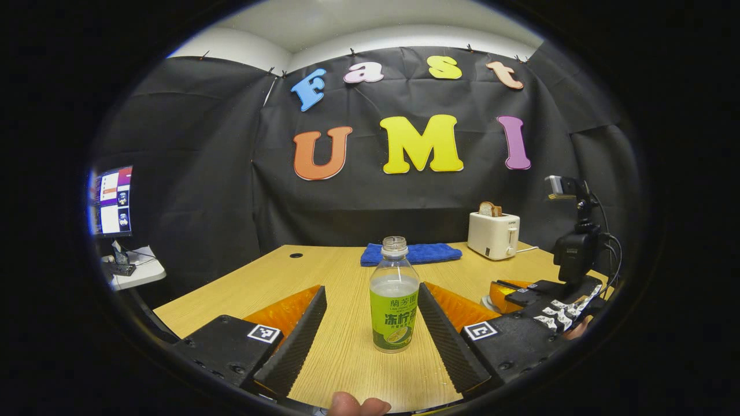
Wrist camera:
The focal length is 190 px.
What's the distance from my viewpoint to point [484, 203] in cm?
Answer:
58.7 cm
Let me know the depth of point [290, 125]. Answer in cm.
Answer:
78.6 cm
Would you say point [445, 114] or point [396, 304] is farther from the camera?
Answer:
point [445, 114]
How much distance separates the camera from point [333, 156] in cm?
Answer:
76.0 cm
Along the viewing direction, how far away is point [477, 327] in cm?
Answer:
6.5 cm
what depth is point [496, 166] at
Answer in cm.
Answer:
66.8 cm
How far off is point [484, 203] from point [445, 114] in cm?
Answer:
49.7 cm
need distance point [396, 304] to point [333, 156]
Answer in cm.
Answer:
72.6 cm
